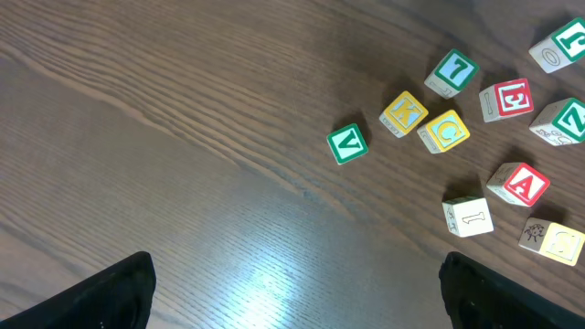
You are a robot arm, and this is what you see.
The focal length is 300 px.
> Is the green-lettered cube located at (345,141) more than 70 mm in width? (Y/N)
N
> From the green-lettered cube located at (345,141), how far is the pale block located at (468,216)?
about 128 mm
